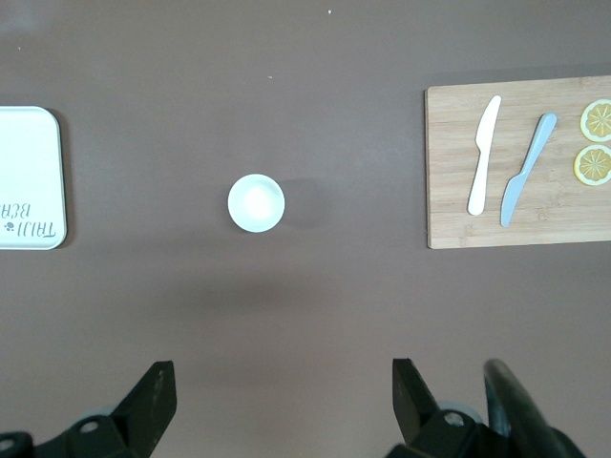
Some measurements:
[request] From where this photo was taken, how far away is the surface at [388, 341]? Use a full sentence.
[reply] The depth of the surface at [388, 341] is 591 millimetres.
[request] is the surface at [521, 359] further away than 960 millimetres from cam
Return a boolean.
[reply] false
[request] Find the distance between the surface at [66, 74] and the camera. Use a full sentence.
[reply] The surface at [66, 74] lies at roughly 558 millimetres from the camera.
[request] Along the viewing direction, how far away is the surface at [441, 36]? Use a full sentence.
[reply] Looking through the camera, the surface at [441, 36] is about 536 millimetres away.
